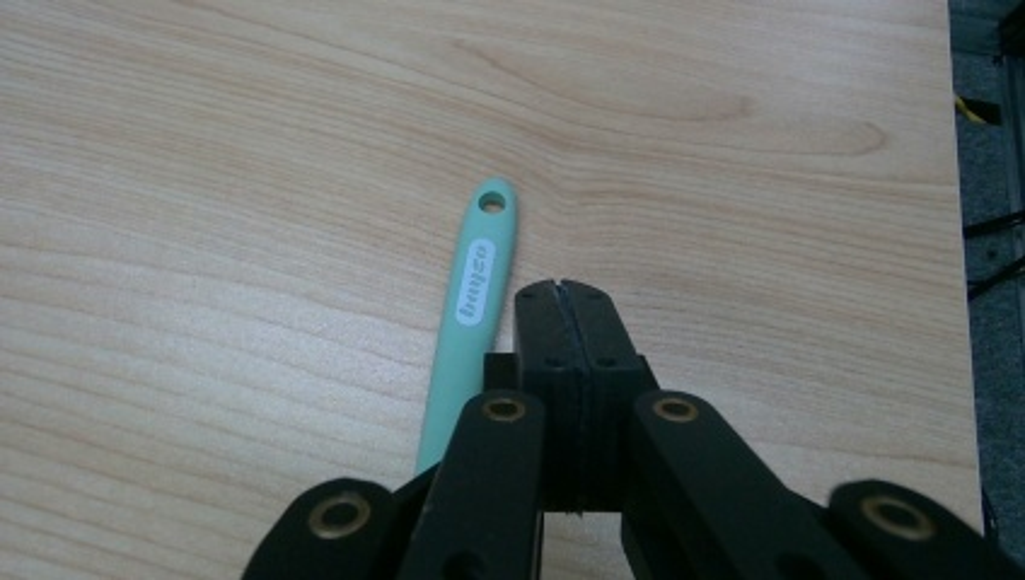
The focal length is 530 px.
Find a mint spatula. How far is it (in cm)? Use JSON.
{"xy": [477, 300], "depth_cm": 13.4}
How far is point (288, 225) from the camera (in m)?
0.15
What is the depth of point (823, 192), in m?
0.15
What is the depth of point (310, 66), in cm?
17.2
